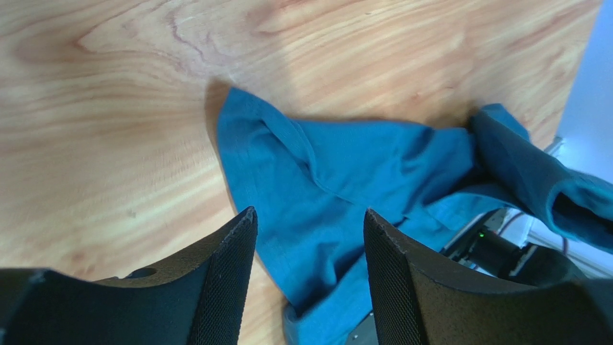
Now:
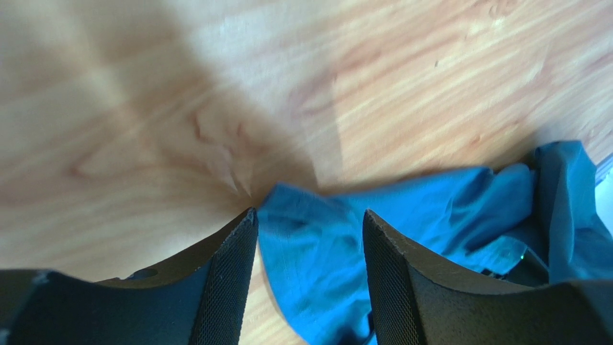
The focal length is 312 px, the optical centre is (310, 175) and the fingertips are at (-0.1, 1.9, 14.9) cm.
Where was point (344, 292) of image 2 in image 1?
[307, 227]
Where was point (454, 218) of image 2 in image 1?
[406, 169]
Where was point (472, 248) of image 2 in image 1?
[428, 202]
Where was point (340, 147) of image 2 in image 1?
[293, 74]
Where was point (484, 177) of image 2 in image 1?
[428, 133]
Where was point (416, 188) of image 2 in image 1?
[367, 131]
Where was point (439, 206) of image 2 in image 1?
[387, 150]
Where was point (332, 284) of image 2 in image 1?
[296, 218]
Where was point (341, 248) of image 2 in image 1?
[300, 179]
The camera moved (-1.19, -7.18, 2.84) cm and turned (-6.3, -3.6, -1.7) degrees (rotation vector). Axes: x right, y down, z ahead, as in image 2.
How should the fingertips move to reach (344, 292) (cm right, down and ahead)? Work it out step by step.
Same point in image 1: (307, 227)
Lens distortion: small
Without the rotation = (307, 227) rotated by (6.3, 3.6, 1.7) degrees = (326, 192)
Parallax in y = 192 - 292 = -100 px
Pixels from centre = 192 - 175 = 17 px
Depth = (focal length * move down - pixels from centre * move ahead) / parallax = (312 * (-7.18) - 17 * 2.84) / (-100) = (-2240.16 - 48.28) / (-100) = -2288.44 / (-100) = 22.9 cm
Right of the camera = (x - centre x) * depth / focal length = (344 - 310) * 22.9 / 312 = 2.5 cm
Down from the camera = (y - centre y) * depth / focal length = (292 - 175) * 22.9 / 312 = 8.6 cm
From the fingertips = (right, down, depth) - fingertips = (2.5, 8.6, 22.9) - (-0.1, 1.9, 14.9) = (2.6, 6.7, 8.0) cm
Between the fingers? no
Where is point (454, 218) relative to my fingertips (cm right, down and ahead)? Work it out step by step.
Same point in image 1: (406, 169)
Lens distortion: small
Without the rotation = (406, 169) rotated by (6.3, 3.6, 1.7) degrees = (429, 137)
Parallax in y = 137 - 218 = -81 px
Pixels from centre = 137 - 175 = -38 px
Depth = (focal length * move down - pixels from centre * move ahead) / parallax = (312 * (-7.18) - (-38) * 2.84) / (-81) = (-2240.16 - (-107.92)) / (-81) = -2132.24 / (-81) = 26.3 cm
Right of the camera = (x - centre x) * depth / focal length = (454 - 310) * 26.3 / 312 = 12.1 cm
Down from the camera = (y - centre y) * depth / focal length = (218 - 175) * 26.3 / 312 = 3.6 cm
From the fingertips = (right, down, depth) - fingertips = (12.1, 3.6, 26.3) - (-0.1, 1.9, 14.9) = (12.2, 1.7, 11.4) cm
Between the fingers? no
